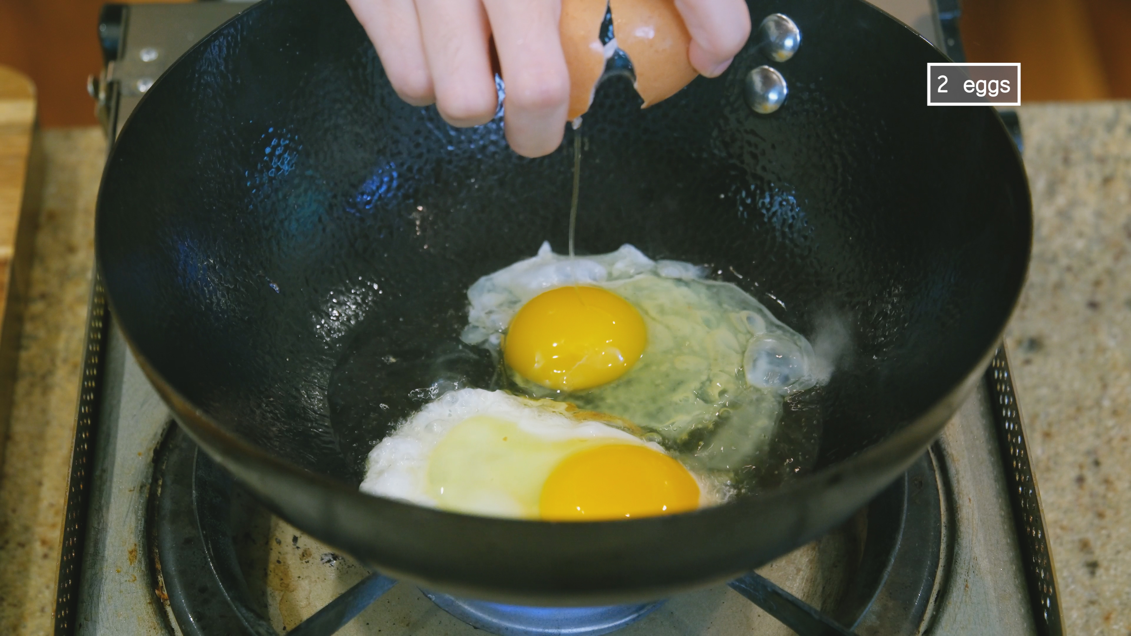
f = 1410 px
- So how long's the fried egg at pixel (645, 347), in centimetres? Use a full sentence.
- At its longest, the fried egg at pixel (645, 347) measures roughly 10.6 centimetres.
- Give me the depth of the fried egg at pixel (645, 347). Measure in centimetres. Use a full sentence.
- Seen from the camera, the fried egg at pixel (645, 347) lies at a depth of 42.6 centimetres.
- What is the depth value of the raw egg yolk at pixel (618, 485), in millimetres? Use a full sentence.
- The range from the camera to the raw egg yolk at pixel (618, 485) is 360 millimetres.
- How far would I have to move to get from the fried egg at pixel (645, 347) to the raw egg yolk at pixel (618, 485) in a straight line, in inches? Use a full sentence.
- A string stretched from the fried egg at pixel (645, 347) to the raw egg yolk at pixel (618, 485) would measure 2.9 inches.
